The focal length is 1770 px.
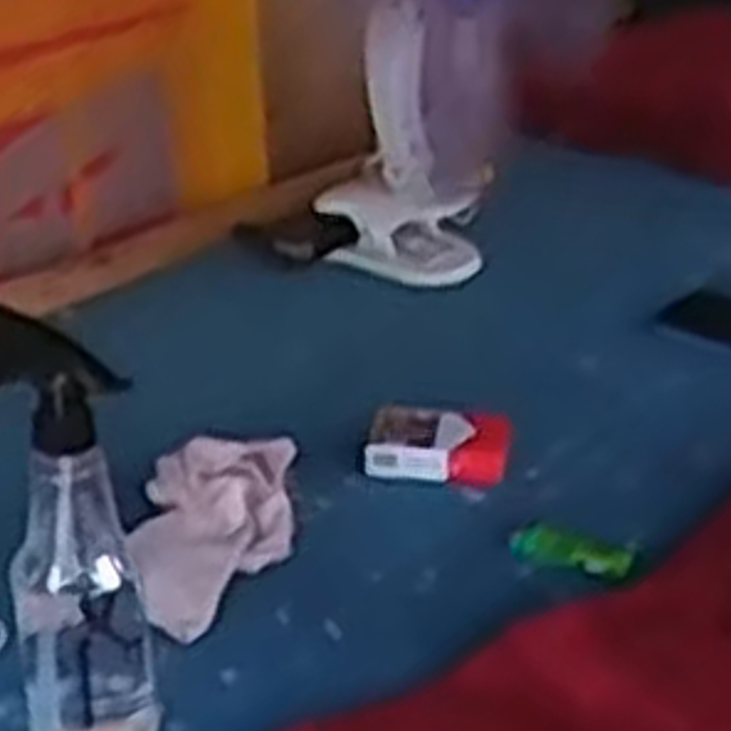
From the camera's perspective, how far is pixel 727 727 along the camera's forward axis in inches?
35.04

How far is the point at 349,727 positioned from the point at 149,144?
0.824 metres

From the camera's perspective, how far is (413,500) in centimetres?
115.3

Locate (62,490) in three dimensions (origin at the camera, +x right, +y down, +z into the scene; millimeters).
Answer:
(-148, 61, 860)

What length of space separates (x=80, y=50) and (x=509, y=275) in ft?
1.361

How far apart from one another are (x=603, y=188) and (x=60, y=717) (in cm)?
79.6

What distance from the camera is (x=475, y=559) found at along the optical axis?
1079 millimetres

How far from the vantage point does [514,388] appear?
135.1 cm

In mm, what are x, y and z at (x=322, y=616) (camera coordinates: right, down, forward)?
(-26, 149, 1042)

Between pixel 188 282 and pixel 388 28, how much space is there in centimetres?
25.3

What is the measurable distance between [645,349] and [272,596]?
43.6 cm

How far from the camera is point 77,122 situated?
61.70 inches

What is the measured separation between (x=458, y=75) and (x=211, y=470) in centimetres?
44.4

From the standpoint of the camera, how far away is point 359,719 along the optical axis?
0.928m

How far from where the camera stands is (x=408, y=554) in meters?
1.087

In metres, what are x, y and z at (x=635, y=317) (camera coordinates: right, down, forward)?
(0.209, -0.036, 1.384)

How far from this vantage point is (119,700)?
3.112 ft

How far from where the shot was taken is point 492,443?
3.810ft
